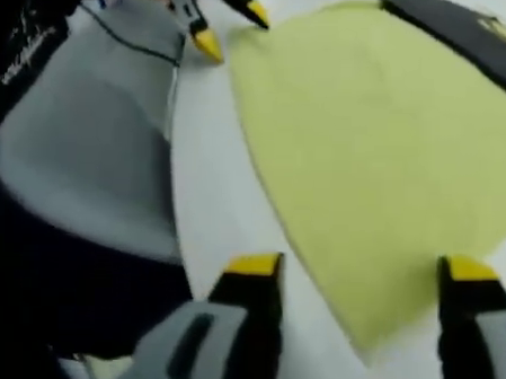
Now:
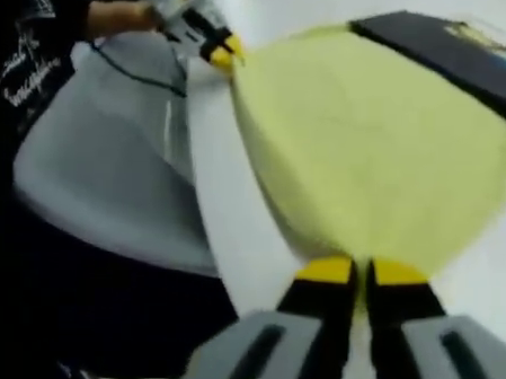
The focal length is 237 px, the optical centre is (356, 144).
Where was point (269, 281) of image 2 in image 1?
hidden
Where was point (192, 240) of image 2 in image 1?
[165, 227]
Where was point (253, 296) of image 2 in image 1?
hidden
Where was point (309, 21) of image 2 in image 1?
out of view
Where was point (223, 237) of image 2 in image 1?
[193, 226]
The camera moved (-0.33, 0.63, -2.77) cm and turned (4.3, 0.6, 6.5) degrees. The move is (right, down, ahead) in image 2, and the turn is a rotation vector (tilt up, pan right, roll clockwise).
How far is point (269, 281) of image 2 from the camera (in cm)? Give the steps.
In image 1: hidden, so can't triangulate
Estimated depth ≈ 12.2 cm
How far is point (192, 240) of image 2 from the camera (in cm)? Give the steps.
In image 1: (165, 227)
Lens distortion: too large to triangulate
Estimated depth ≈ 13.9 cm
